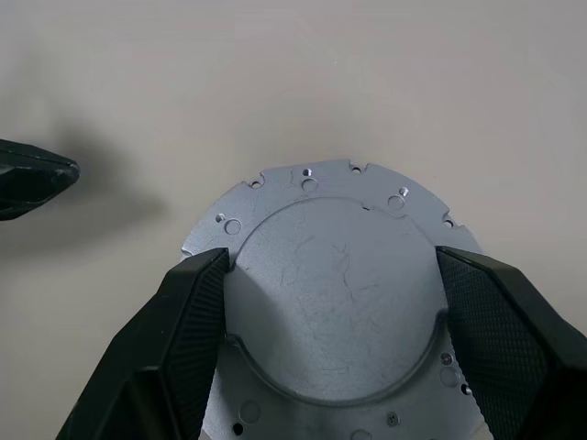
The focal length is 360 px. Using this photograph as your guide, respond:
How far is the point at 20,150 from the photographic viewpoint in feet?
0.48

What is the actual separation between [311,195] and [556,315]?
0.06 meters

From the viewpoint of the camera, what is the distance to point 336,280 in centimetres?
9.2

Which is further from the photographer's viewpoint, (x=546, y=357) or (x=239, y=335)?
(x=239, y=335)

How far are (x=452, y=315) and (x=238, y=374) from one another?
53 mm

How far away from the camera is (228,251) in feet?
0.33

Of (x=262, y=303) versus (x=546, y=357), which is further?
(x=262, y=303)

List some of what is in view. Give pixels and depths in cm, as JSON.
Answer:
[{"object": "lid", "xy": [330, 293], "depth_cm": 9.0}]

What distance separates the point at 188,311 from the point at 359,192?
61 millimetres

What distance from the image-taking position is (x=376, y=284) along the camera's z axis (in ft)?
0.30

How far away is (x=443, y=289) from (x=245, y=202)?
58 millimetres

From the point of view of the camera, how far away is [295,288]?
91mm

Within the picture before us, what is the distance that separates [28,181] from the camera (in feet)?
0.46

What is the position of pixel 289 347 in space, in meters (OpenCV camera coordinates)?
(0.000, 0.030, 0.086)

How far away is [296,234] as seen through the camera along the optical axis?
0.10 metres

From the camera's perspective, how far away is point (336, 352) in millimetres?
85

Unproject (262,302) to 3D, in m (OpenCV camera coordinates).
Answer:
(-0.007, 0.021, 0.090)

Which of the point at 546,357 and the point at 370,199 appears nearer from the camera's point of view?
the point at 546,357
